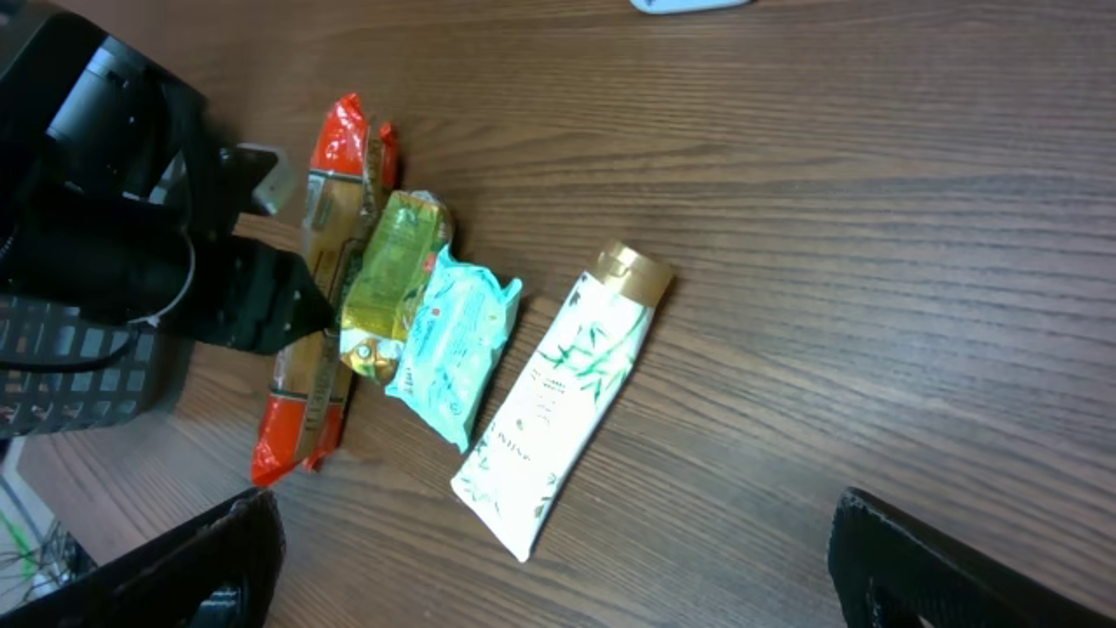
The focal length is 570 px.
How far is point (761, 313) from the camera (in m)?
0.33
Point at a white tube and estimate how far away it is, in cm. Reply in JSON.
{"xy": [510, 478], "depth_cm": 36.4}
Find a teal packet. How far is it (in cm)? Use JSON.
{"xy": [462, 323], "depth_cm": 40.3}
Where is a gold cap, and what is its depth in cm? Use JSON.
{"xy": [633, 276], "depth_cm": 32.9}
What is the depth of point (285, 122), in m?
0.60
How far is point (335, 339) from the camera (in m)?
0.45
